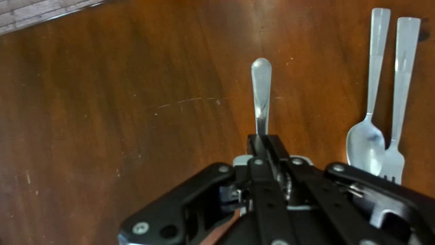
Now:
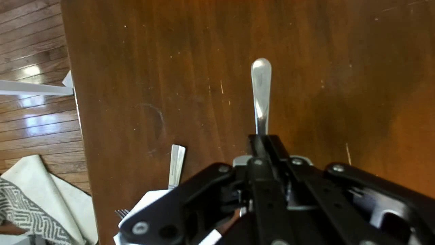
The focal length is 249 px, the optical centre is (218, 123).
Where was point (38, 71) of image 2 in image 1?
out of view
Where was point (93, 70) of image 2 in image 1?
out of view
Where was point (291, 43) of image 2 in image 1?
[88, 133]
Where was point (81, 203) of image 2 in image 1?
out of view
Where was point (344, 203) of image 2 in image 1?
on the gripper
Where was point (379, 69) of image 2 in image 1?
[162, 159]
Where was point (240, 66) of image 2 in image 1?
[43, 156]
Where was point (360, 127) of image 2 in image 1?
hidden
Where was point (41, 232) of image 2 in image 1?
out of view
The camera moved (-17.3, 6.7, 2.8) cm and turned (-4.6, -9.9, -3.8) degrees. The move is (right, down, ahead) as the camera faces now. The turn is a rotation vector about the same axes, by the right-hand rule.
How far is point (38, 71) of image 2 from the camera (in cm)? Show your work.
Same point in image 1: out of view, so can't triangulate
Estimated depth ≈ 141.2 cm
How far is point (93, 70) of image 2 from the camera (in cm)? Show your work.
Same point in image 1: out of view, so can't triangulate
Estimated depth ≈ 35.2 cm
